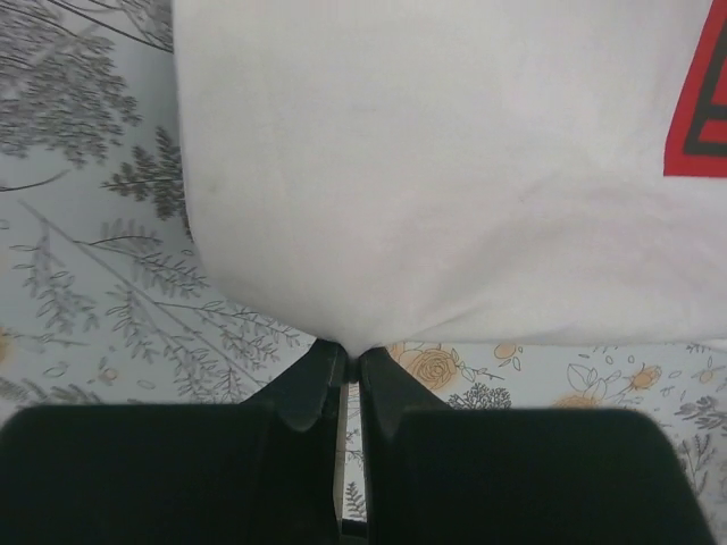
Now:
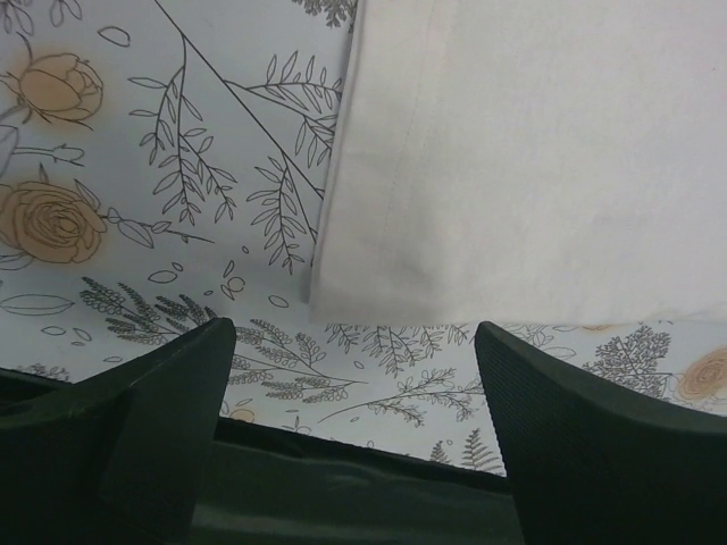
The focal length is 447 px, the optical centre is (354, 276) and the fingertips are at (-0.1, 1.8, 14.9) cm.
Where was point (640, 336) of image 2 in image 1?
[477, 392]
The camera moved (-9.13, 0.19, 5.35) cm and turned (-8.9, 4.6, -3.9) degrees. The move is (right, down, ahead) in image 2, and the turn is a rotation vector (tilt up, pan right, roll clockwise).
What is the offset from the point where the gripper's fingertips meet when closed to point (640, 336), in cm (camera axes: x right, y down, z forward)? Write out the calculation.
Same point in image 1: (477, 392)
Lens distortion: small
Without the rotation = (477, 392) rotated by (8.9, -4.6, 3.9) degrees = (431, 325)
Parallax in x = 431 - 640 = -209 px
Pixels from centre = 431 - 354 = 77 px
Depth = (focal length * move right - pixels from centre * move ahead) / parallax = (447 * (-9.13) - 77 * 5.35) / (-209) = (-4081.11 - 411.95) / (-209) = -4493.06 / (-209) = 21.5 cm
Right of the camera = (x - centre x) * depth / focal length = (640 - 354) * 21.5 / 447 = 13.8 cm
Down from the camera = (y - centre y) * depth / focal length = (336 - 276) * 21.5 / 447 = 2.9 cm
From the fingertips = (right, down, depth) - fingertips = (13.8, 2.9, 21.5) - (-0.1, 1.8, 14.9) = (13.9, 1.1, 6.6) cm
Between the fingers? no
